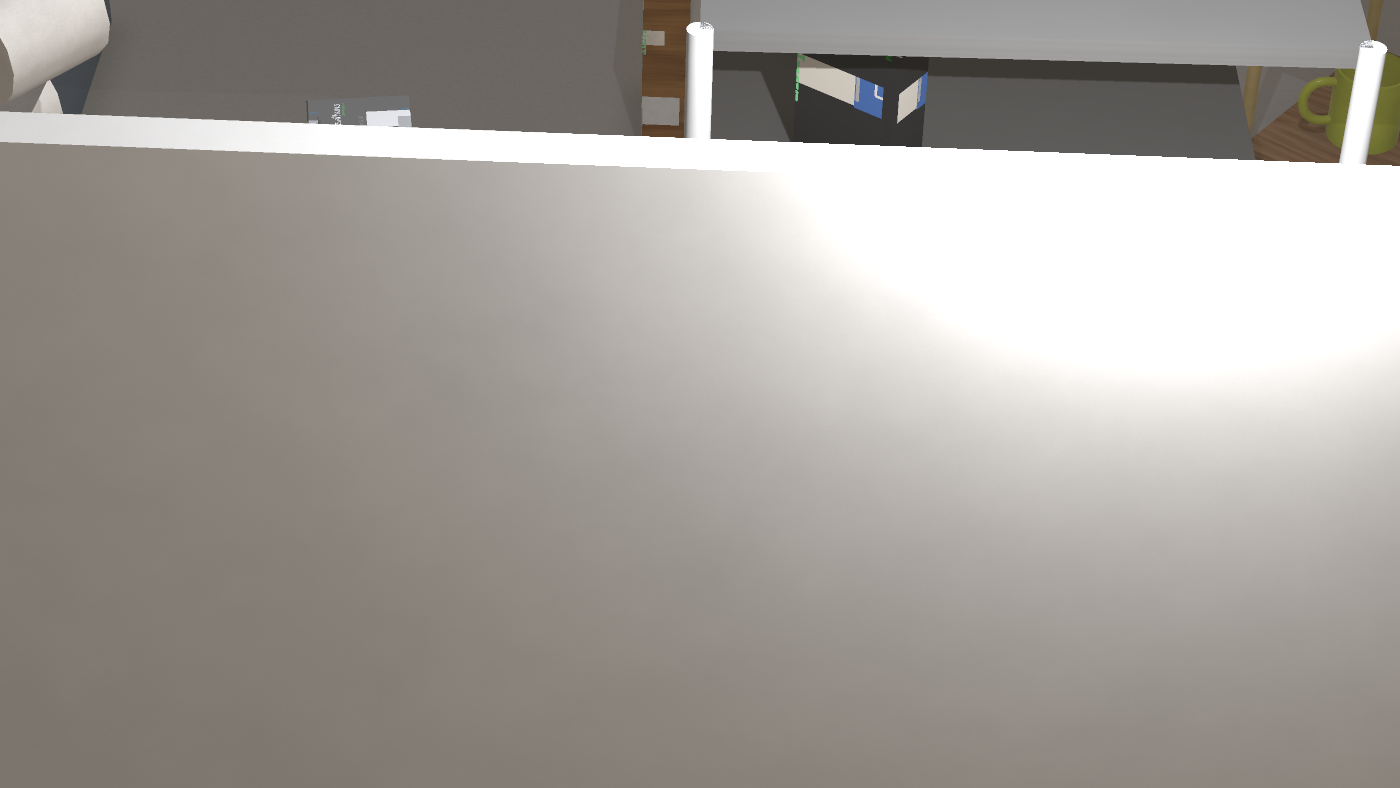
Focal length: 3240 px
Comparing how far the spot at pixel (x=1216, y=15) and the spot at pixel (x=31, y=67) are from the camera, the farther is the spot at pixel (x=31, y=67).
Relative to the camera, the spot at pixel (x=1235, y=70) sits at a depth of 1.9 m.
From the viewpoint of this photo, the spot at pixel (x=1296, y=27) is 1.5 m away.
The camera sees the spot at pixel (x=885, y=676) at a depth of 1.3 m.
